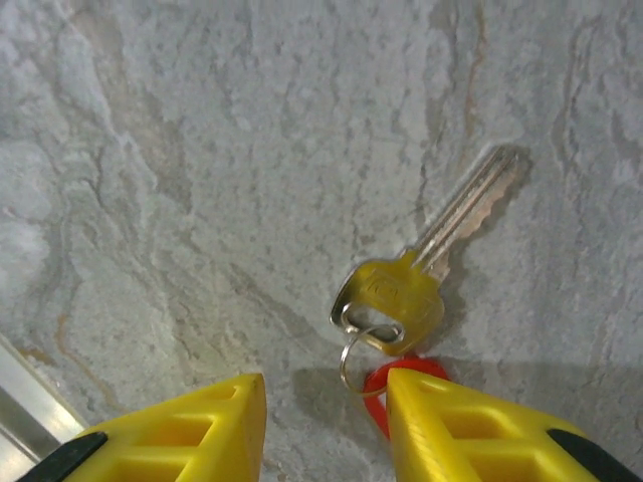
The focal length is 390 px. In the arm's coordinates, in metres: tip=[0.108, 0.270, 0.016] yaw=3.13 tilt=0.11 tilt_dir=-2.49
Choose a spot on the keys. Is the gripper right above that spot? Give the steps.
Keys: pixel (417, 291)
Going straight down, the gripper lands at: (325, 378)
Gap right in the picture ≈ 0.021 m
Gap up in the picture ≈ 0.024 m
Picture right, in the arm's axes = (cos(yaw), sin(yaw)) = (cos(3.13), sin(3.13)) = (-1.000, 0.012)
Picture up, in the arm's axes = (-sin(yaw), cos(yaw)) = (-0.012, -1.000)
Move = gap right × picture right + gap up × picture up = 0.021 × (-1.000, 0.012) + 0.024 × (-0.012, -1.000) = (-0.021, -0.024) m
Goal = tip + move = (0.108, 0.270) + (-0.021, -0.024) = (0.087, 0.246) m
Length of the move = √((-0.021)² + (-0.024)²) = 0.032 m
Lined up (within 0.02 m)? 0.032 ≥ 0.02, so no
